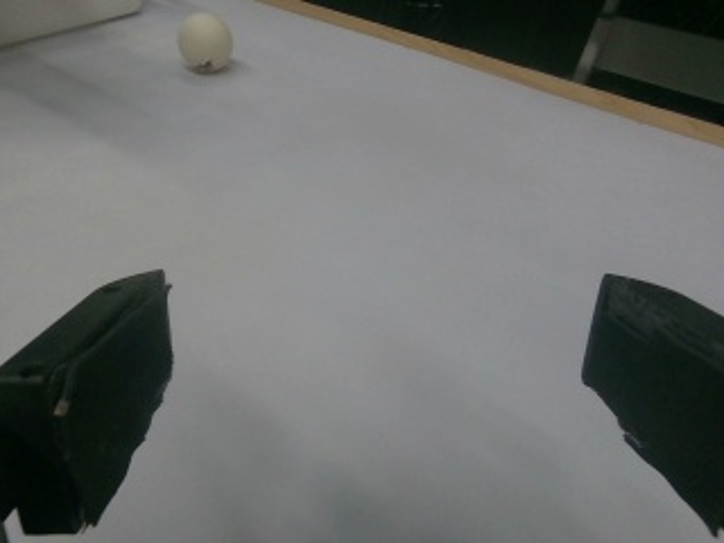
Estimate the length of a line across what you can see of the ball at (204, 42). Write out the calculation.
True size ≈ 3.9 cm
Endpoints: (177, 42), (231, 42)
Apparent size = 231 − 177 = 54 px
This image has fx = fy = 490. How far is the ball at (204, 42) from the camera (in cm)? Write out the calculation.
Distance from the camera = focal length × true size / apparent size = 490 × 3.9 / 54 = 35.4 cm
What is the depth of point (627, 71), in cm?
145.6
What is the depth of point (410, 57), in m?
0.42
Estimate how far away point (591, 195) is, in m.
0.28
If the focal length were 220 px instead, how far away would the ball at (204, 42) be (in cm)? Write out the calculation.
Distance from the camera = focal length × true size / apparent size = 220 × 3.9 / 54 = 15.9 cm
